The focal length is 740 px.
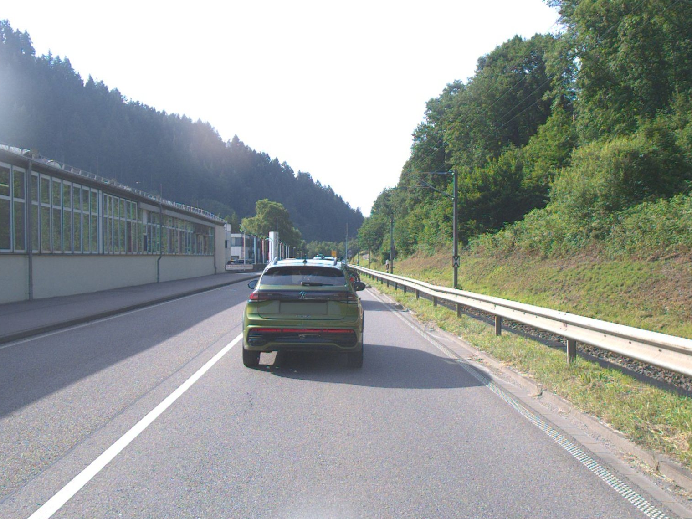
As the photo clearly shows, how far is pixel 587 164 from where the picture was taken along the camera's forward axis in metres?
42.6

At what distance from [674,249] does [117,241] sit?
77.2 ft

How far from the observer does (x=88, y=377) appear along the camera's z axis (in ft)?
31.1

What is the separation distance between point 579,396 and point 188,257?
42672 mm

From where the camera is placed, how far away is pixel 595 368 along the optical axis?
931 centimetres

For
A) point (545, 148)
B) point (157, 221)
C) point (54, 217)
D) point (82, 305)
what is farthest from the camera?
point (545, 148)

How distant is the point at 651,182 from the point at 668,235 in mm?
9988

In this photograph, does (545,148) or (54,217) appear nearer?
(54,217)

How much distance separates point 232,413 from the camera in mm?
7393

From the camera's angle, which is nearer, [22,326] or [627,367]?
[627,367]

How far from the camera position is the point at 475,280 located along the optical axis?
184ft

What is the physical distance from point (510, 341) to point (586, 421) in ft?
17.4

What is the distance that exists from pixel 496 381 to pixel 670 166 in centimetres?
3904

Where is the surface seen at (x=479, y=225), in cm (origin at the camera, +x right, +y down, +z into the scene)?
(1322, -321, 7259)

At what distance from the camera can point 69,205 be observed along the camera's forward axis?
25770 mm

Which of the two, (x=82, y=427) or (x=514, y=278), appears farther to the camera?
(x=514, y=278)

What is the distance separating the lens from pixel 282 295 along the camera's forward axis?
377 inches

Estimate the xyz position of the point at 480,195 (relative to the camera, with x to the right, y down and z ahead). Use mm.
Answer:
(13234, -5972, 72505)

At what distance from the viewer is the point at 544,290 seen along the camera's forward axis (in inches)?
1481

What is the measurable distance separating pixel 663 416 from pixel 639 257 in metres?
29.1

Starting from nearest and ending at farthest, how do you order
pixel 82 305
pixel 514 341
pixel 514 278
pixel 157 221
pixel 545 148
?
pixel 514 341, pixel 82 305, pixel 157 221, pixel 514 278, pixel 545 148

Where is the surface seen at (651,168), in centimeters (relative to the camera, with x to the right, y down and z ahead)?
(1645, -464, 3963)

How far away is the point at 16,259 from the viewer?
21286 millimetres
